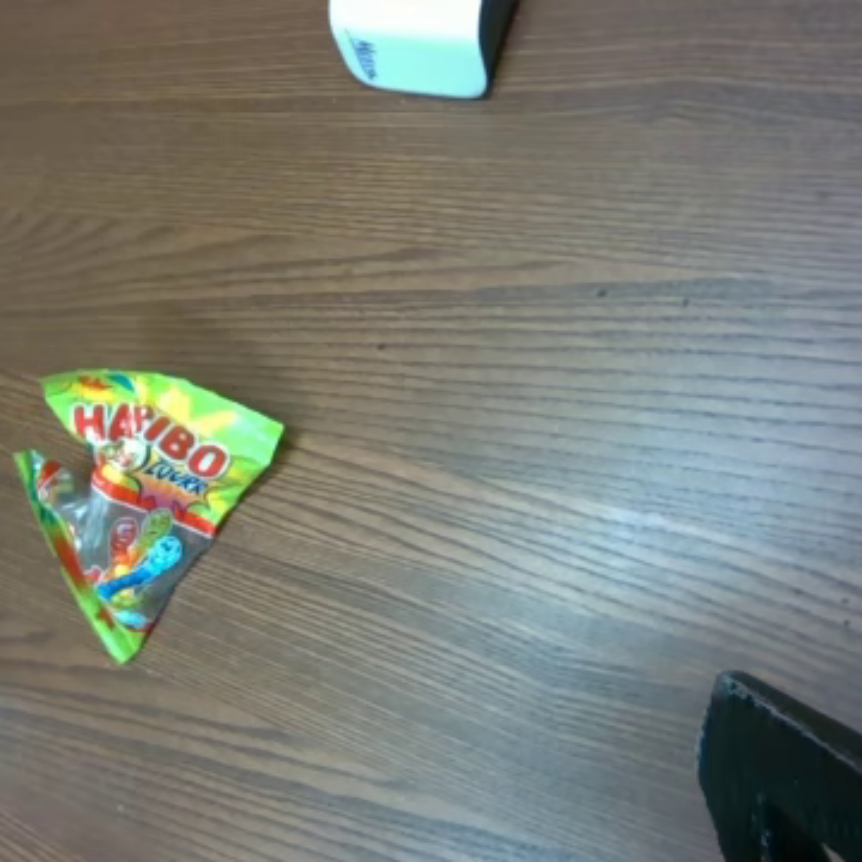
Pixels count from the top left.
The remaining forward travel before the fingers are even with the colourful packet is 330 millimeters.
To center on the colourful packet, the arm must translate left.
